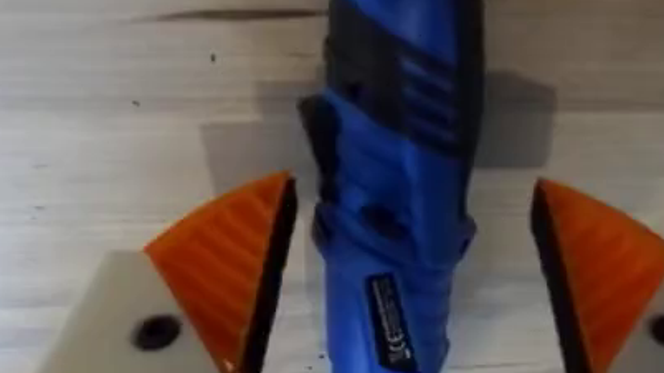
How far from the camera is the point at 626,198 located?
230 mm

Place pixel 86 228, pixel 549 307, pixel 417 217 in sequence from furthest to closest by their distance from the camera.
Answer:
pixel 549 307
pixel 86 228
pixel 417 217

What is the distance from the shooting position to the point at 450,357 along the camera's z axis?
0.924 ft

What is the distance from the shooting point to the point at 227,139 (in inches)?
8.46

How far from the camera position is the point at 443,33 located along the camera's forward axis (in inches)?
6.14

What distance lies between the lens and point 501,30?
19.2cm

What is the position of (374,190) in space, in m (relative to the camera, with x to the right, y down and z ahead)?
(0.013, 0.001, 0.181)

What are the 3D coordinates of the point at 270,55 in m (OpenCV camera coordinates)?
(-0.019, -0.042, 0.198)

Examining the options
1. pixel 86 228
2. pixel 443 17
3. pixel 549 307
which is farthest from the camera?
pixel 549 307

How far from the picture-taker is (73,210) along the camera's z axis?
231 mm

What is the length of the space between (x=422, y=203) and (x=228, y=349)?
0.229ft

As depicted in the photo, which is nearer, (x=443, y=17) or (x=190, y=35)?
(x=443, y=17)

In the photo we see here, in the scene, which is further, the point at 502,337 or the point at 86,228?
the point at 502,337

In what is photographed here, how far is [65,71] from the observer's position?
20.1cm

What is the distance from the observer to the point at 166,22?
0.191 m

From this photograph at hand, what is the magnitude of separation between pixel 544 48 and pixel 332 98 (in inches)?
3.01

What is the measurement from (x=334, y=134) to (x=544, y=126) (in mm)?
83

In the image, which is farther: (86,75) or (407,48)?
(86,75)

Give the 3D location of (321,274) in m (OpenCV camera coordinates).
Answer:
(-0.004, 0.036, 0.250)

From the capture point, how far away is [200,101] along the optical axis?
0.207 metres

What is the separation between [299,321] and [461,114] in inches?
5.25

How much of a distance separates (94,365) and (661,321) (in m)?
0.122

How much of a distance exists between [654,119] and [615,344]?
0.141 metres
